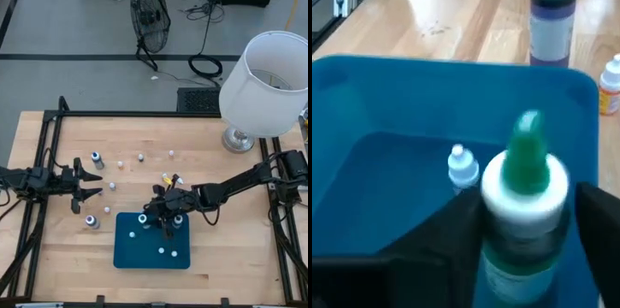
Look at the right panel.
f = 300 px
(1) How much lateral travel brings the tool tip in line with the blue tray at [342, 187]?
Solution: 12.3 centimetres to the left.
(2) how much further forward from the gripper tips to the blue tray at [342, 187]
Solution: Estimated 9.1 centimetres.
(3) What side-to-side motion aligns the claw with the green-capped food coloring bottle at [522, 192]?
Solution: Around 0.5 centimetres to the left.
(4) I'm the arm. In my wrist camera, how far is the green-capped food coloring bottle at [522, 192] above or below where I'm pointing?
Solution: 1.2 centimetres up in the wrist view.
